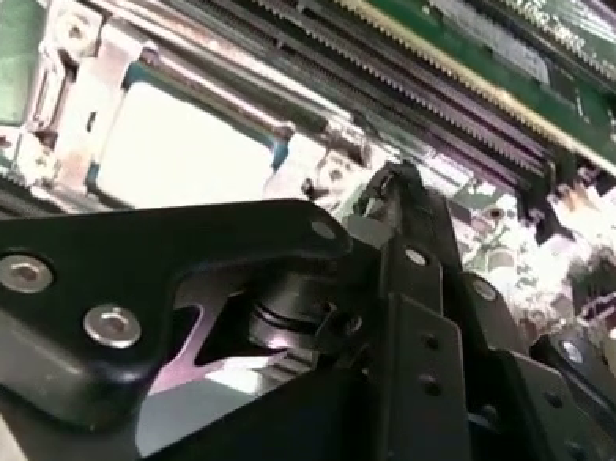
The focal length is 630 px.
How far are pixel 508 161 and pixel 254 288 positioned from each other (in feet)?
0.266

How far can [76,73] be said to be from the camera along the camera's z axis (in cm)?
16.0

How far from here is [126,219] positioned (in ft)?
0.304

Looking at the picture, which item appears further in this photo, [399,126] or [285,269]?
[399,126]

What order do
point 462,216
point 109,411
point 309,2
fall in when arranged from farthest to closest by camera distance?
point 462,216
point 309,2
point 109,411

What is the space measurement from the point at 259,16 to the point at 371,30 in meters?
0.025

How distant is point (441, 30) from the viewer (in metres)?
0.110

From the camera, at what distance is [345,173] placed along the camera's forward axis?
0.535 ft

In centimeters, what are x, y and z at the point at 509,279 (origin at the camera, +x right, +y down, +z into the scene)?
(5.9, 1.4, 17.7)

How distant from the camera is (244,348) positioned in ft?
0.360

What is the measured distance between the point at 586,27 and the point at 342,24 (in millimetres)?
52

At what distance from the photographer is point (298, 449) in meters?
0.072

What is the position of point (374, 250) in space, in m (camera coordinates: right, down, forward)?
(0.013, 0.004, 0.123)

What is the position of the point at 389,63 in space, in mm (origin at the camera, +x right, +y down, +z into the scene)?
(19, -37, 140)

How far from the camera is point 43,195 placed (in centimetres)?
19.5

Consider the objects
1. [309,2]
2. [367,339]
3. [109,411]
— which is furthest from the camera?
[309,2]

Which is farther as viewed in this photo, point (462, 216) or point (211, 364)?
point (462, 216)

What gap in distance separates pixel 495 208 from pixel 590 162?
0.115 feet

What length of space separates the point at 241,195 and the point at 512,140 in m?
0.073

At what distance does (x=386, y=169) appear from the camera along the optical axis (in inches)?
6.02

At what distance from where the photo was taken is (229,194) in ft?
0.572

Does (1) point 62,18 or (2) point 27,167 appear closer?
(1) point 62,18

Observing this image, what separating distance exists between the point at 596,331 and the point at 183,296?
0.156 metres
